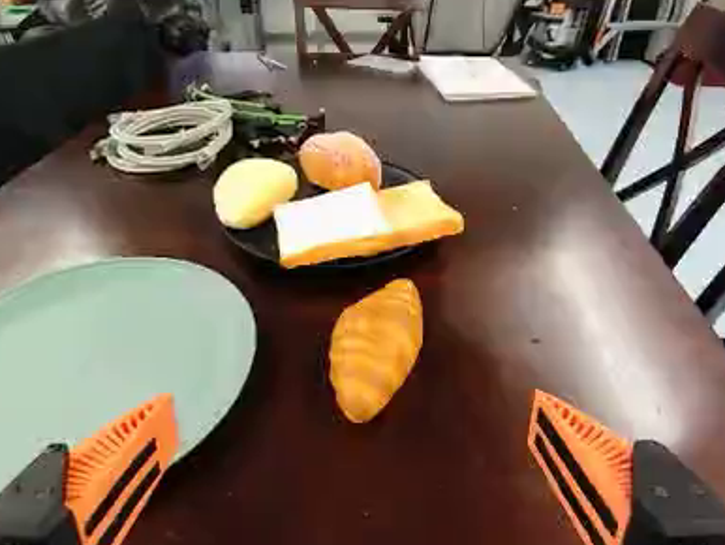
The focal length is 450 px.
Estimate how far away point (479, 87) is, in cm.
87.3
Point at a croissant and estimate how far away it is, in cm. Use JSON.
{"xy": [374, 348], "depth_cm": 31.7}
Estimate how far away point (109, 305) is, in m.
0.400
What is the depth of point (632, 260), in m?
0.461
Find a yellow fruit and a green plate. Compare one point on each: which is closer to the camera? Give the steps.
Yellow fruit: at (252, 190), depth ≈ 47.3 cm
Green plate: at (81, 374), depth ≈ 34.4 cm
Comparison: 34.4 < 47.3
Closer to the camera: green plate
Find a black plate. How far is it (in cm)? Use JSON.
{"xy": [246, 241], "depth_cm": 47.4}
